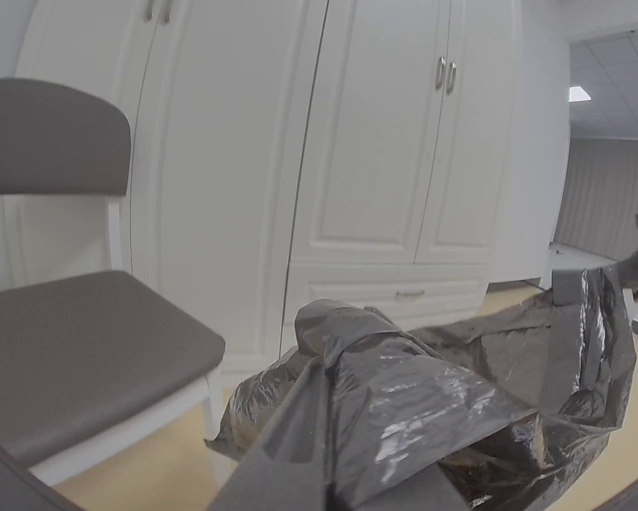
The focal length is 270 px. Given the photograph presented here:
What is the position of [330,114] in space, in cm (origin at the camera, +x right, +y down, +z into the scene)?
(2.6, -34.5, 59.6)

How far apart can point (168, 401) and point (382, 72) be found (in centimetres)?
81.8

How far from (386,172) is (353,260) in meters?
0.263

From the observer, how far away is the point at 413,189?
28.70 inches

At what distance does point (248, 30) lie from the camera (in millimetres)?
476

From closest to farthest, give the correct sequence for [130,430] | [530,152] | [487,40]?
[130,430] → [487,40] → [530,152]

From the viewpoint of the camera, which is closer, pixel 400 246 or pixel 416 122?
pixel 416 122

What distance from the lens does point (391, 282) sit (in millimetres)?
798

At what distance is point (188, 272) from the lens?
2.075 ft

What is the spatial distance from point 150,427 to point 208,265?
41.9 cm

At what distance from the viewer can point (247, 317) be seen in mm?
716

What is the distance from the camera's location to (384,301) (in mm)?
812

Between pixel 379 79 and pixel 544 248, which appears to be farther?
pixel 544 248

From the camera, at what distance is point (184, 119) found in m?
0.513

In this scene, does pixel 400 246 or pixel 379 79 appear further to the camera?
pixel 400 246

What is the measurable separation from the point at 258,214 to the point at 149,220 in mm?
265

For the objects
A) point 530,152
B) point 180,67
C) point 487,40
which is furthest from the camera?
point 530,152

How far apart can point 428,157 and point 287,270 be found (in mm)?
522

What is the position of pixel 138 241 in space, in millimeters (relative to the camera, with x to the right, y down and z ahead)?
(-435, -25, 572)

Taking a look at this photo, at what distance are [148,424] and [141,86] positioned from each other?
0.639m

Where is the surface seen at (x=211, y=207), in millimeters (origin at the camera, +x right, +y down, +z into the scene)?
(-255, -108, 597)

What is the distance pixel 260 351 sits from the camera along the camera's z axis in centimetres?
76.4

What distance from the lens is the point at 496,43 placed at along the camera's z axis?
63.8 cm
